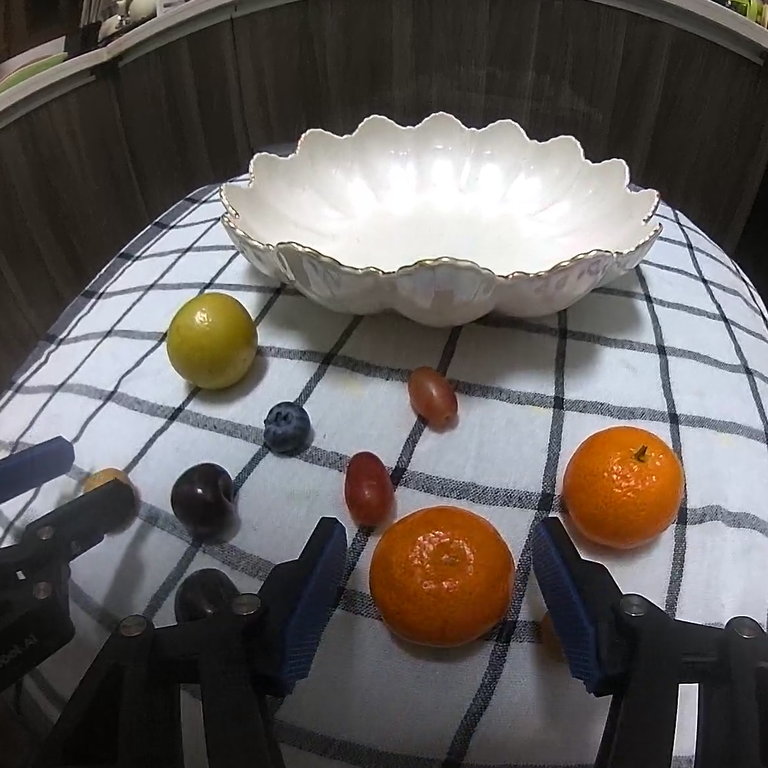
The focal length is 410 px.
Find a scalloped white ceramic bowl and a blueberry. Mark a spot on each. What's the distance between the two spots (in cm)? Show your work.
Scalloped white ceramic bowl: pixel (442, 223), depth ≈ 29.1 cm
Blueberry: pixel (287, 426), depth ≈ 16.2 cm
Offset in the image plane ≈ 16.7 cm
Depth offset = 29.1 - 16.2 = 12.9 cm
Straight-line distance = √(offset in the image plane² + depth offset²) = √(16.7² + 12.9²) = 21.1 cm
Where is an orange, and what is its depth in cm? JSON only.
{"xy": [442, 567], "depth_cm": 10.7}
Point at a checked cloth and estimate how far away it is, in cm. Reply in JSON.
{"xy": [390, 731], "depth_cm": 10.1}
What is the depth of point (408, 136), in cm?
31.1
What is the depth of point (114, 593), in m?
0.119
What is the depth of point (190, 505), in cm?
12.9
